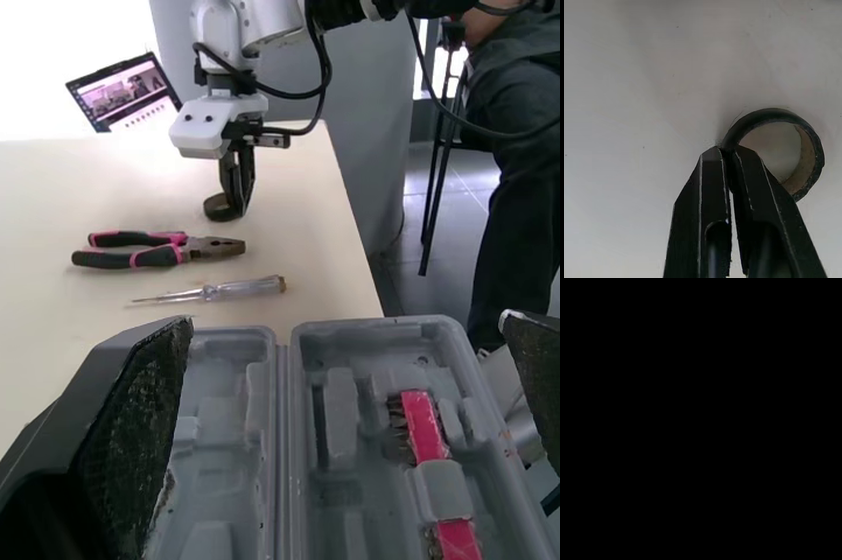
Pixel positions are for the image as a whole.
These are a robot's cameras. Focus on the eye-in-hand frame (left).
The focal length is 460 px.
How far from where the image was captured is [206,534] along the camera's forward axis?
0.703ft

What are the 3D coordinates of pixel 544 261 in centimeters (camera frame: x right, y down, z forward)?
(51.2, -3.5, 85.7)

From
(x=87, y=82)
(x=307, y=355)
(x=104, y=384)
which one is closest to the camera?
(x=104, y=384)

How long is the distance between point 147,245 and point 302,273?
0.498 feet

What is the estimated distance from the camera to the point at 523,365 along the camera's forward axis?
0.095 meters

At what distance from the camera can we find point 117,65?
3.061 feet

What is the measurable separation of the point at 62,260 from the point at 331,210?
0.840 feet

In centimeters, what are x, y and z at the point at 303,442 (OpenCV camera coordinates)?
(1.3, 8.6, 24.1)

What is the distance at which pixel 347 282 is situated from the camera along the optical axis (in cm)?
36.8

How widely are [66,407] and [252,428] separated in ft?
0.630

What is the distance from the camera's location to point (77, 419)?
0.206 feet

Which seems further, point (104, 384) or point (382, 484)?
point (382, 484)

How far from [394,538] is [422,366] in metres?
0.106

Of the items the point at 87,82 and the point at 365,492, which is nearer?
the point at 365,492

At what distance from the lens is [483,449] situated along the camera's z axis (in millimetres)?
233

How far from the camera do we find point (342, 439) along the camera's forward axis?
246 mm

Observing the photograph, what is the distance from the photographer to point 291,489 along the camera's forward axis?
220 millimetres
